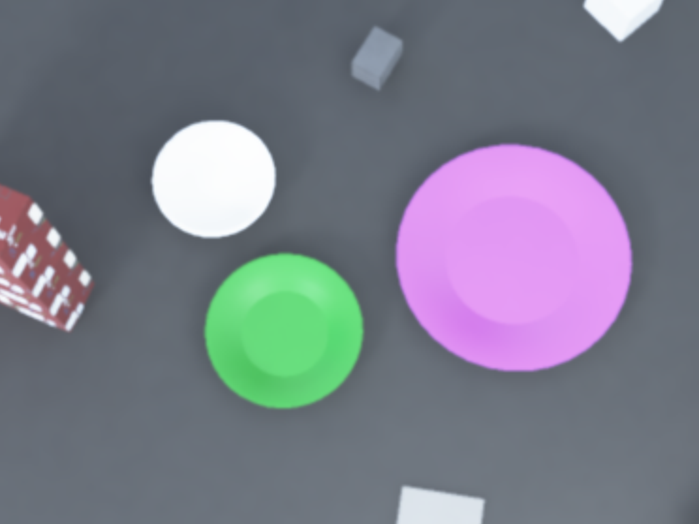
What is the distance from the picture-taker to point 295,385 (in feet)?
4.47

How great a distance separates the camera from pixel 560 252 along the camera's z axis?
1.41 m

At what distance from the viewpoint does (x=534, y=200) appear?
1420mm

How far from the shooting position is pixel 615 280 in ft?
4.54

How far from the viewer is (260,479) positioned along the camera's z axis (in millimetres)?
1347

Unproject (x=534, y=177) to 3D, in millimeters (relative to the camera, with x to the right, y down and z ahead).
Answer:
(198, -90, 1419)

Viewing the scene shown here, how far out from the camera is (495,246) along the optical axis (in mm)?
1406

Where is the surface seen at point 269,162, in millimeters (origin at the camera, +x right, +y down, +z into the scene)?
(-84, -105, 1404)

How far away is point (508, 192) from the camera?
4.661 feet

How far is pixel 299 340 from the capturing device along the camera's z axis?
4.528ft

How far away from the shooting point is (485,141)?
144.1 centimetres
